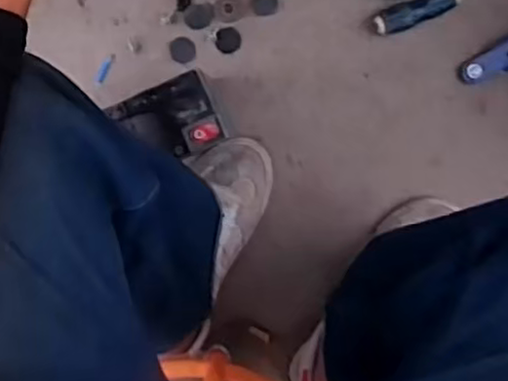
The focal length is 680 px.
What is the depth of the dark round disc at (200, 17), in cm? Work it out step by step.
Endpoints: (182, 15), (214, 15)
True size ≈ 3.7 cm
Apparent size = 214 - 182 = 32 px
Distance = focal length * true size / apparent size = 680 * 3.7 / 32 = 78.6 cm
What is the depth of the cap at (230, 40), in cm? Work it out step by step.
Endpoints: (228, 26), (228, 54)
True size ≈ 3.2 cm
Apparent size = 54 - 26 = 28 px
Distance = focal length * true size / apparent size = 680 * 3.2 / 28 = 77.7 cm
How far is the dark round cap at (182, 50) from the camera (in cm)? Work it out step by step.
Endpoints: (168, 50), (196, 50)
True size ≈ 3.2 cm
Apparent size = 196 - 168 = 28 px
Distance = focal length * true size / apparent size = 680 * 3.2 / 28 = 77.7 cm
